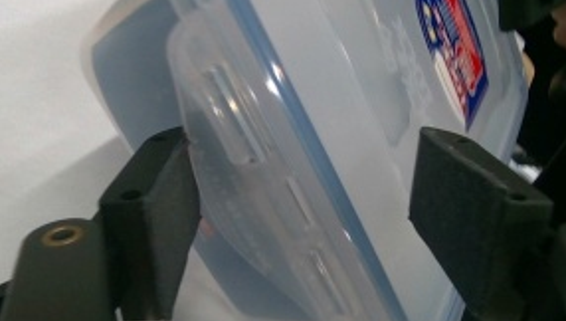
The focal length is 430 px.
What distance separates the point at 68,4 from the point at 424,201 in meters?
0.170

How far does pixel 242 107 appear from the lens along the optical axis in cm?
9.0

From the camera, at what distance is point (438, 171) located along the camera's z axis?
9.6 cm

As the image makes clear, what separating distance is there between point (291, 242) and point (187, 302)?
0.060 m

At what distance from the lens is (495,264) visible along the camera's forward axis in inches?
3.05

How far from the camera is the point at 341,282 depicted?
0.099 m

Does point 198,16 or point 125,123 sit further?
point 125,123

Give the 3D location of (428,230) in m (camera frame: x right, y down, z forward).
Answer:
(0.034, 0.017, 0.101)

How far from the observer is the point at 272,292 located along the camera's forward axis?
130 millimetres

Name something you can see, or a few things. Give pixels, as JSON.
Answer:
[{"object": "clear plastic container", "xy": [333, 111]}]

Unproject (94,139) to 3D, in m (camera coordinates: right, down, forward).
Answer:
(-0.070, -0.008, 0.156)

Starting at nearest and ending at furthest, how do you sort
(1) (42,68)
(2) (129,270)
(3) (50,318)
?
(3) (50,318), (2) (129,270), (1) (42,68)

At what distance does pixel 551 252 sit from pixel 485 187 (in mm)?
15

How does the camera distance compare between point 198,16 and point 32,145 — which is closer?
point 198,16

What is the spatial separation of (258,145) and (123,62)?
47 millimetres

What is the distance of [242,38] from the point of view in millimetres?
84

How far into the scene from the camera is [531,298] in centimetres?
7.4

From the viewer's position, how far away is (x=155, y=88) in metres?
0.111
